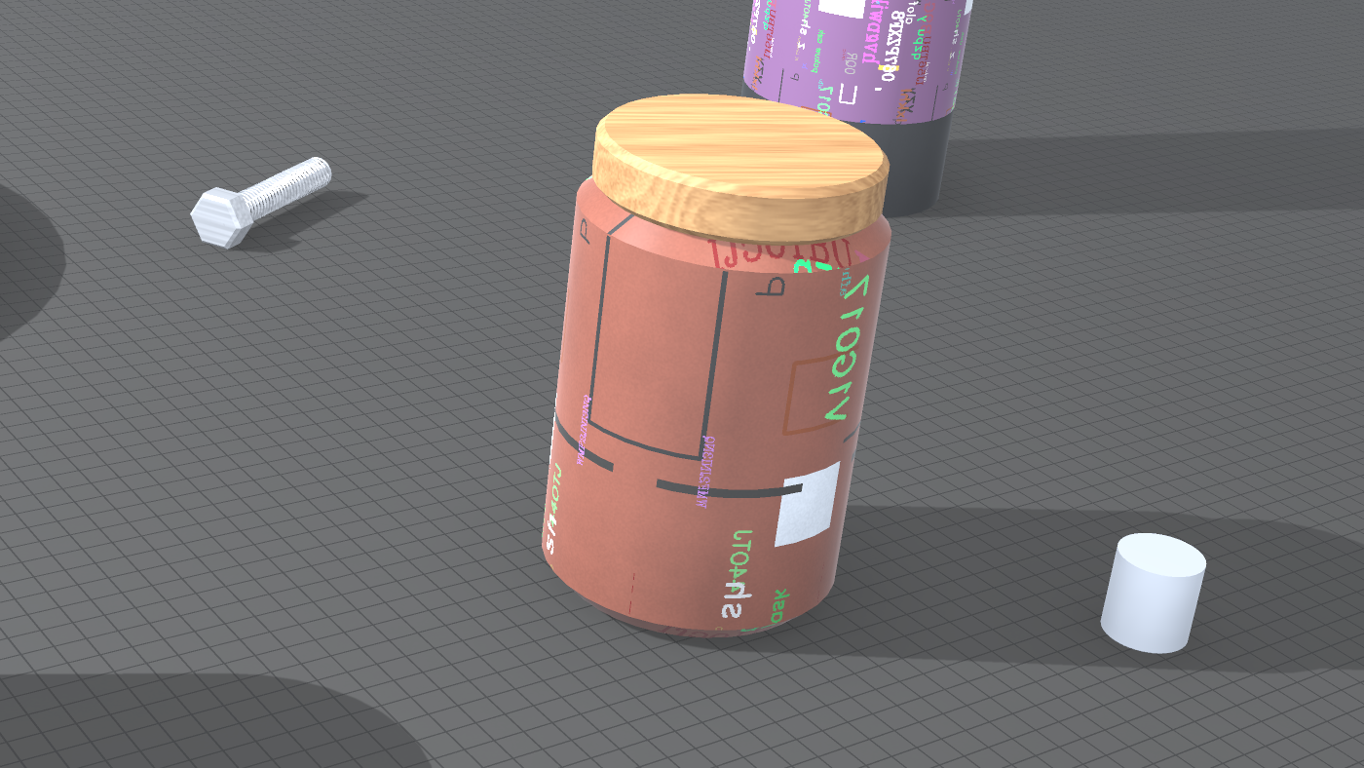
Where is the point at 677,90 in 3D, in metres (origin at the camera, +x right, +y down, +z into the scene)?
(-0.002, -0.136, 1.028)

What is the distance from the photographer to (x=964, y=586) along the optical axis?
0.63 meters

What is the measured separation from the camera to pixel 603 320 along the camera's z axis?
55.8 centimetres

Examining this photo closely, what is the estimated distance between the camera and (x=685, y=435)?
557mm

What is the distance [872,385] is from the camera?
74.9 centimetres

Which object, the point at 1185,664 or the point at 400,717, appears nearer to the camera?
the point at 400,717

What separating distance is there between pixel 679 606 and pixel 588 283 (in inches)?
3.45

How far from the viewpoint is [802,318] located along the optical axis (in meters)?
0.55

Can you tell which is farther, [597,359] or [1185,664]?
[1185,664]

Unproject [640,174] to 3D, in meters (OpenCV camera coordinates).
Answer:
(-0.010, -0.051, 0.541)

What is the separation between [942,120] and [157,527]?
41.2cm

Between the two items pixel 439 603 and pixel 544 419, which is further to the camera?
pixel 544 419

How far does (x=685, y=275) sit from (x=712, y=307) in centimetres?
1.0

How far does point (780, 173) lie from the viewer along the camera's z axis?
544mm

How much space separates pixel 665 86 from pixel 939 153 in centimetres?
17.1

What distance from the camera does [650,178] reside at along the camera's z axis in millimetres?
540

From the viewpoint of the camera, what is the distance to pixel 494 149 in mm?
923

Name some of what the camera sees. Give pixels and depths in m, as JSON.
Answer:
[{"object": "bolt", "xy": [240, 211], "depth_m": 0.788}, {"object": "cap", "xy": [1153, 593], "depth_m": 0.600}]
